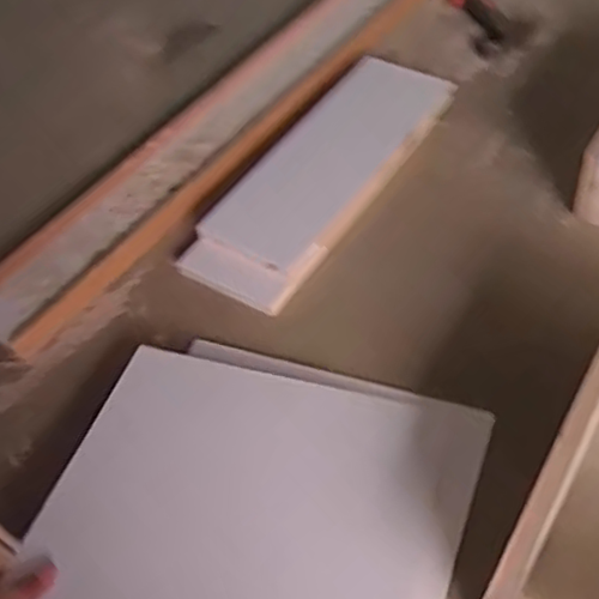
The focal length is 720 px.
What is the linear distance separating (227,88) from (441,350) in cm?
47.6

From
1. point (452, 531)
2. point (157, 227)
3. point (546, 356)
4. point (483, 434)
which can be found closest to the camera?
point (452, 531)

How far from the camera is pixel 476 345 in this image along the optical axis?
2.661ft

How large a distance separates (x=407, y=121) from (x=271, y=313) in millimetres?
316

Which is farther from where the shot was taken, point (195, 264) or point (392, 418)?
point (195, 264)

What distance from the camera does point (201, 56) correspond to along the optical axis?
1211 millimetres

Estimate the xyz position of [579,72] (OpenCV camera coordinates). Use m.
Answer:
(0.394, -0.318, 1.009)

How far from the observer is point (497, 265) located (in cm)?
81.9

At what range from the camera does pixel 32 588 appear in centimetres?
59.8

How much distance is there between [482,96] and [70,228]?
22.26 inches

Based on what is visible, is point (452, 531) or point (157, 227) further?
point (157, 227)

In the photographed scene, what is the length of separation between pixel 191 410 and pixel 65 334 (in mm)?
229

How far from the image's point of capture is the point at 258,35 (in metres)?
1.119

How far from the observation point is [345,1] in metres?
1.124

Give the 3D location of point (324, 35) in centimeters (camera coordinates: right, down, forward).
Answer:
(3.9, -38.4, 108.5)

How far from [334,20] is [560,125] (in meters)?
0.379

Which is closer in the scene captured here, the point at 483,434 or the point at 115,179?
the point at 483,434

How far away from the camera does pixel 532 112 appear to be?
3.167 ft

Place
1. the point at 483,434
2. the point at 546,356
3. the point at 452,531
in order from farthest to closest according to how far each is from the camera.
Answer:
the point at 546,356
the point at 483,434
the point at 452,531

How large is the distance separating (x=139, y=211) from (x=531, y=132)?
0.514m

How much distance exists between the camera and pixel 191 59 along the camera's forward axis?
3.908ft

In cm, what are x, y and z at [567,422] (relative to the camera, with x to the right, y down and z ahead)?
(22.4, 10.2, 58.0)

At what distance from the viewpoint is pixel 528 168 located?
0.899 meters
